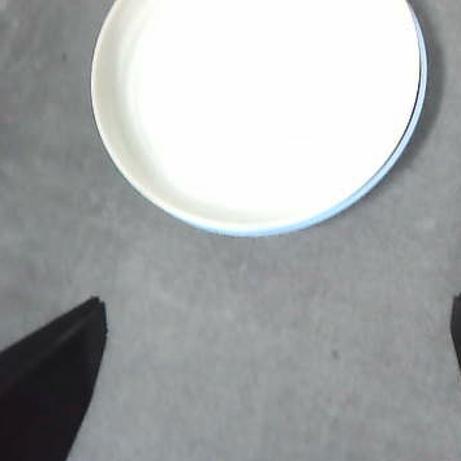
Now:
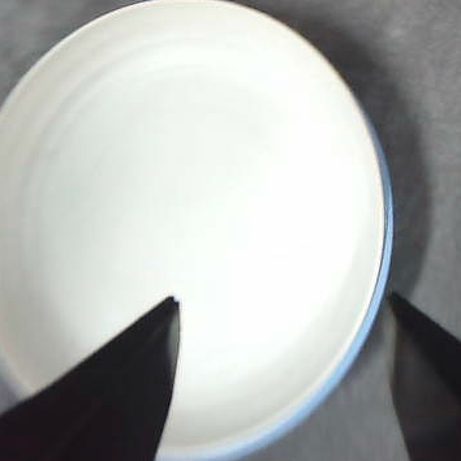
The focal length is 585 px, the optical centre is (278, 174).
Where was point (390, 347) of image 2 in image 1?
on the gripper
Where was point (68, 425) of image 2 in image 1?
on the gripper
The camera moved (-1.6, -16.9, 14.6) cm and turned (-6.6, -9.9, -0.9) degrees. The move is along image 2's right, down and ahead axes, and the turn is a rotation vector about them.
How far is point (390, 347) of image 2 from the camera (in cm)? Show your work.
Match in image 1: it moves with the camera, so can't triangulate
Depth by eye ≈ 11.3 cm
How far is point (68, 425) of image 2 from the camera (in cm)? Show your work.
Match in image 1: it moves with the camera, so can't triangulate
Depth by eye ≈ 7.6 cm
